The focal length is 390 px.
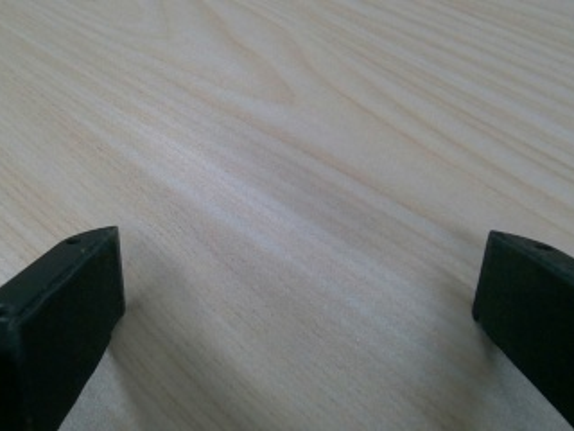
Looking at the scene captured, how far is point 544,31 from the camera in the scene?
0.156 meters

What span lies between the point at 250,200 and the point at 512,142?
0.086 m

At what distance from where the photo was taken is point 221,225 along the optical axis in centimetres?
10.9

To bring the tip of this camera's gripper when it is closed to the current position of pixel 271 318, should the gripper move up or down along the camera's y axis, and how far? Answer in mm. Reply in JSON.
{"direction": "down", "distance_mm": 19}

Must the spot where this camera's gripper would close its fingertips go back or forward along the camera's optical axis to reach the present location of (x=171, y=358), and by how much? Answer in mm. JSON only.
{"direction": "back", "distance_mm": 21}

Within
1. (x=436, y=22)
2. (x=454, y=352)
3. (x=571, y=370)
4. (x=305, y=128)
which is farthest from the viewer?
(x=436, y=22)

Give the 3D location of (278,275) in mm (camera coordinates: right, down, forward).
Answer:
(-2, 16, 104)

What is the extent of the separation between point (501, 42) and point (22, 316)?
17.4 cm

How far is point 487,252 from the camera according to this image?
0.274 feet

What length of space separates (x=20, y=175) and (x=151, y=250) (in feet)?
0.163

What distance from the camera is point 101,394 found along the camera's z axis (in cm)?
8.7

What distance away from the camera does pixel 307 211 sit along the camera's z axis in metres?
0.113

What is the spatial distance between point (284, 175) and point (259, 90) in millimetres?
36

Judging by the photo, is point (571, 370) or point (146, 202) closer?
point (571, 370)

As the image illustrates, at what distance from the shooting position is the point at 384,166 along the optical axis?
12.2 cm

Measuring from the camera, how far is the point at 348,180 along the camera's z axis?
0.119m

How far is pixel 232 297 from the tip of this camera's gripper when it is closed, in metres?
0.024

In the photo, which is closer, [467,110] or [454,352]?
[454,352]

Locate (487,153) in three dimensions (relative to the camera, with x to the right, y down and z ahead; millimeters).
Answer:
(63, -19, 127)

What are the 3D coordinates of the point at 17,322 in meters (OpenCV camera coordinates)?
(-0.036, 0.014, 0.050)

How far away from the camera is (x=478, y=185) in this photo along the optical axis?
121mm

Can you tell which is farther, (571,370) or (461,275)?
(461,275)

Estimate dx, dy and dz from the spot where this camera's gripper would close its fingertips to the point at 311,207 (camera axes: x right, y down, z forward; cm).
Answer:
(0.6, -0.9, 0.1)

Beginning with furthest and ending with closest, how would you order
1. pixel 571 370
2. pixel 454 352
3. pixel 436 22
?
pixel 436 22 > pixel 454 352 > pixel 571 370

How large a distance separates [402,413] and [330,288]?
0.107 ft

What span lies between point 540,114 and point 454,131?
3.2 cm

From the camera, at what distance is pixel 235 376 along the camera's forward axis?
0.091 meters
